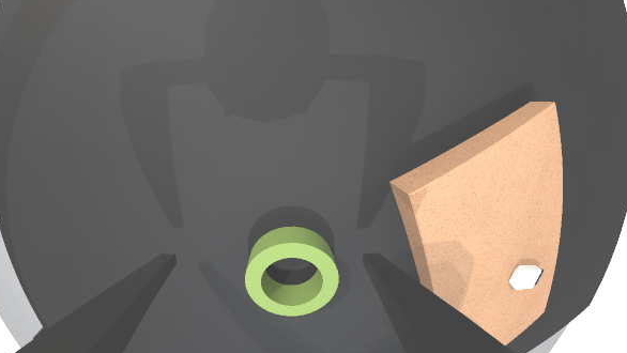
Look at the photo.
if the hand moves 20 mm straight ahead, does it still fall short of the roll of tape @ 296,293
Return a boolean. false
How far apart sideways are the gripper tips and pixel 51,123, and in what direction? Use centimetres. left 15.6 cm
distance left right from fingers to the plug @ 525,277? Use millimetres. right 179 mm
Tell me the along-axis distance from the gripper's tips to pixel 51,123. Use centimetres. ~1.7 cm
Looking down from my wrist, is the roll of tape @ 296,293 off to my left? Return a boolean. false
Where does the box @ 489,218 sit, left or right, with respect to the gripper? right
